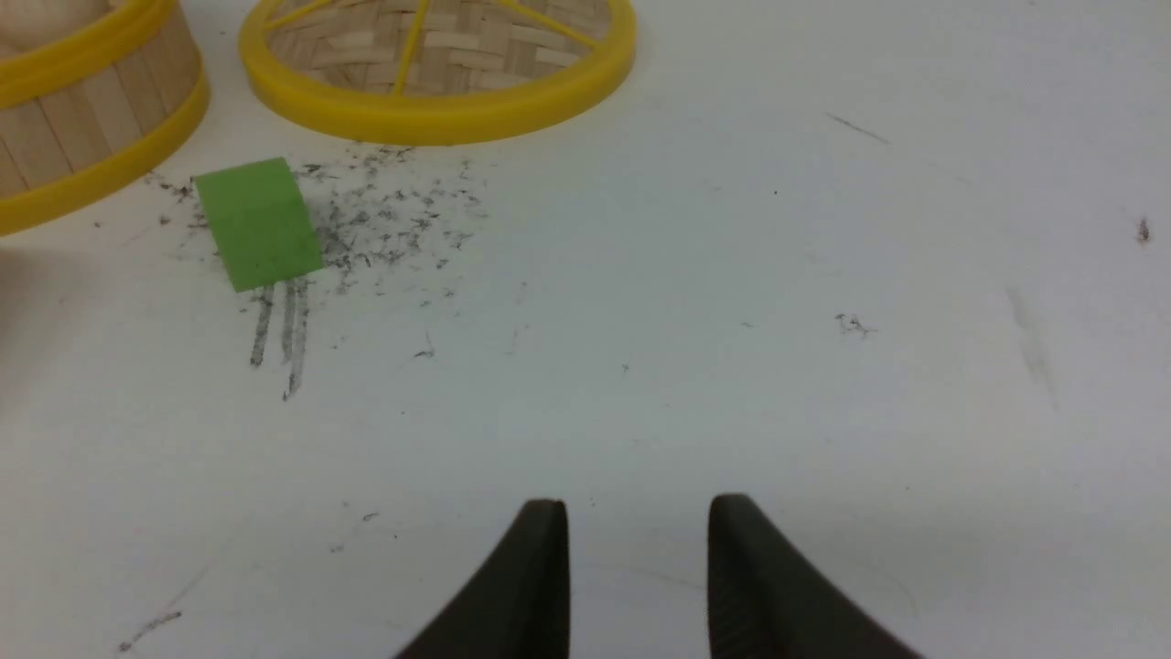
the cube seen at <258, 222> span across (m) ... 0.034
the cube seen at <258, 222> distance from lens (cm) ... 31.2
